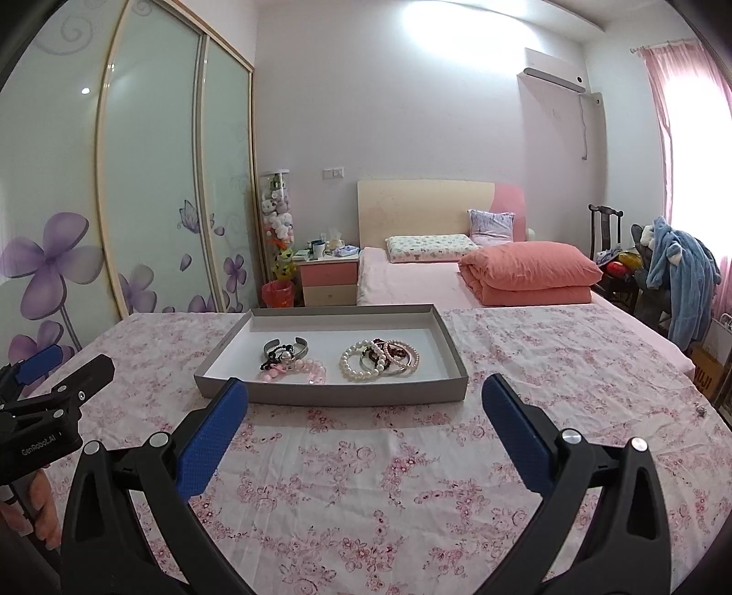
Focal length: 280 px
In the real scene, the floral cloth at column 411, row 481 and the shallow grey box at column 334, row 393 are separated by 0.12 m, point to point.
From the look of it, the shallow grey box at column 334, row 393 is 0.29 m from the camera.
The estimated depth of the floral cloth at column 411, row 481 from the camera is 0.20 m.
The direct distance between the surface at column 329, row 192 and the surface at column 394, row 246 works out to 0.77 m.
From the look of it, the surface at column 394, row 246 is 2.01 m from the camera.
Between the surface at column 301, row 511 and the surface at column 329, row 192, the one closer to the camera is the surface at column 301, row 511.
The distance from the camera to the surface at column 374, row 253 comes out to 2.18 m.
